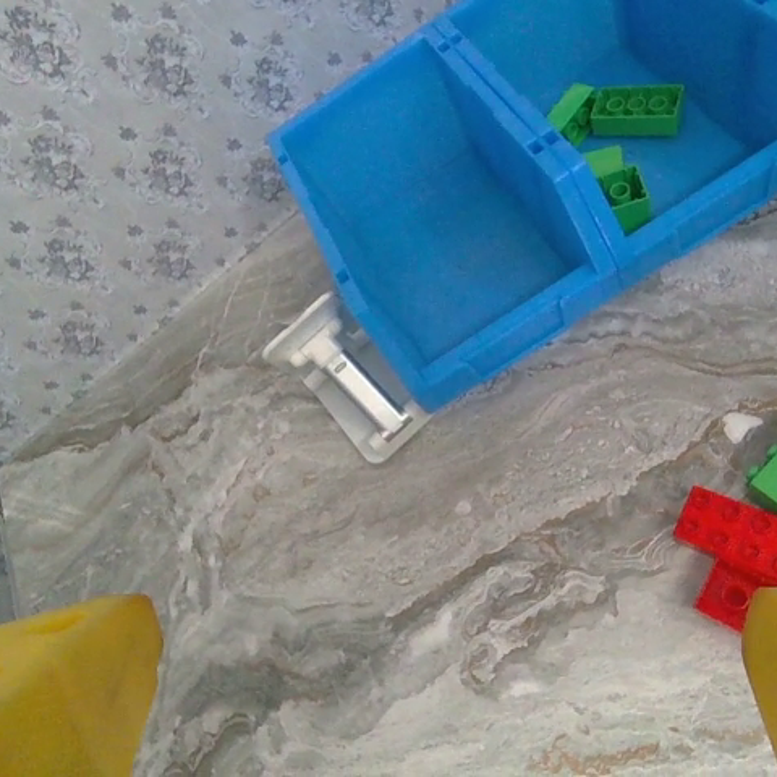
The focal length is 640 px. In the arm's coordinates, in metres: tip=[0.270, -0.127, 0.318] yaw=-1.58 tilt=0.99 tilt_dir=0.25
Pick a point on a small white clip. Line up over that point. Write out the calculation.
Small white clip: at (347, 386)
Spot straight below the gripper: (652, 704)
Gap right in the picture ≈ -0.166 m
Gap up in the picture ≈ 0.196 m
Picture right, in the arm's axes = (cos(yaw), sin(yaw)) = (cos(-1.58), sin(-1.58)) = (-0.009, -1.000)
Picture up, in the arm's axes = (-sin(yaw), cos(yaw)) = (1.000, -0.009)
Move = gap right × picture right + gap up × picture up = -0.166 × (-0.009, -1.000) + 0.196 × (1.000, -0.009) = (0.197, 0.164) m
Goal = tip + move = (0.270, -0.127) + (0.197, 0.164) = (0.467, 0.037) m
Distance to move = √(0.197² + 0.164²) = 0.256 m
Already lined up (within 0.02 m)? 0.256 ≥ 0.02, so no
